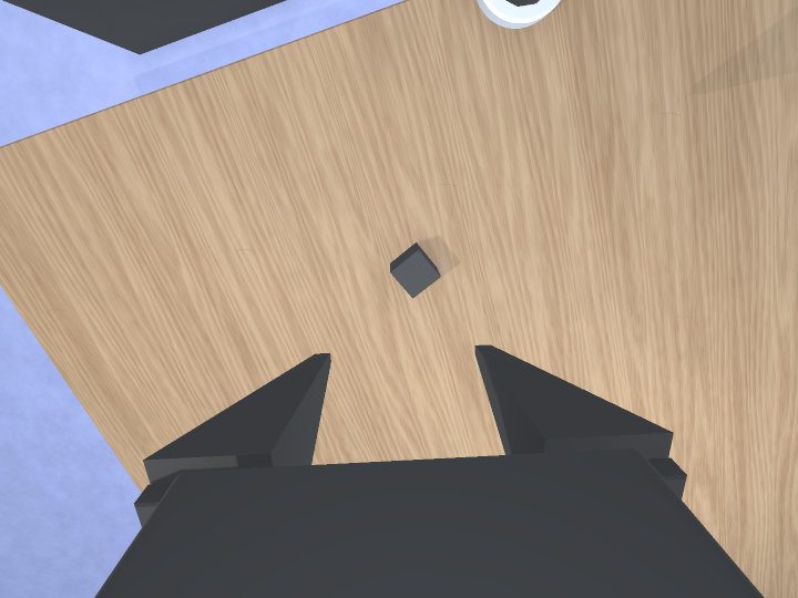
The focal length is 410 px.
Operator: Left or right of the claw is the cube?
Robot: I'm going with right.
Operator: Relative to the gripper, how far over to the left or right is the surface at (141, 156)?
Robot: From here, 27.2 cm to the left.
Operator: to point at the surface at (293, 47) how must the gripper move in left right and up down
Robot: You'd go 10.2 cm to the left and 17.8 cm up.
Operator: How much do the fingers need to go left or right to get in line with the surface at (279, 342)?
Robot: Estimate: 14.6 cm to the left.
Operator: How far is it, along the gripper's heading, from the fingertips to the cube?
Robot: It's 28.3 cm.
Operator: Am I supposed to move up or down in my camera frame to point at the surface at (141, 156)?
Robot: Go up to aim at the surface at (141, 156).
